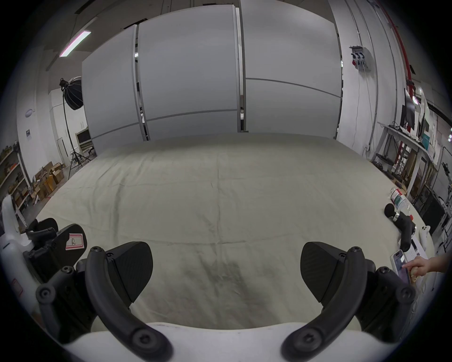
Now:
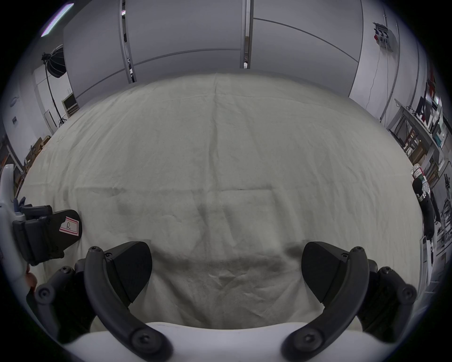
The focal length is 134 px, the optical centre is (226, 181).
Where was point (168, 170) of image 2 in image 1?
[198, 235]
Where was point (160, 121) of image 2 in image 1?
[187, 202]
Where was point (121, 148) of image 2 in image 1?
[166, 218]
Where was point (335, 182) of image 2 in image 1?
[281, 236]
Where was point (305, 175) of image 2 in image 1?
[263, 235]
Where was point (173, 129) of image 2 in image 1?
[196, 210]
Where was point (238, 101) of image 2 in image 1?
[232, 186]
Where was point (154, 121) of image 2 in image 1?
[183, 201]
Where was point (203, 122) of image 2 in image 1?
[212, 206]
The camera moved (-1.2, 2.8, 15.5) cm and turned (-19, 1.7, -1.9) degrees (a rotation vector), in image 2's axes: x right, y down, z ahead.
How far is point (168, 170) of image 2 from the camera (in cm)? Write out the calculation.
In image 1: (198, 235)
Lens distortion: small
Without the rotation = (198, 235) rotated by (19, -1.7, 1.9) degrees = (195, 187)
Shift in x = 195 - 168 = 27 px
Pixels from centre = 195 - 226 = -31 px
Depth = (focal length * move right - pixels from centre * move ahead) / shift = (134 * (-1.2) - (-31) * 15.5) / 27 = (-160.8 - (-480.5)) / 27 = 319.7 / 27 = 11.8 cm
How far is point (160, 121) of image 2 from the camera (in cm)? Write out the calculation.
In image 1: (187, 202)
Lens distortion: too large to triangulate
Depth by eye ≈ 16.5 cm
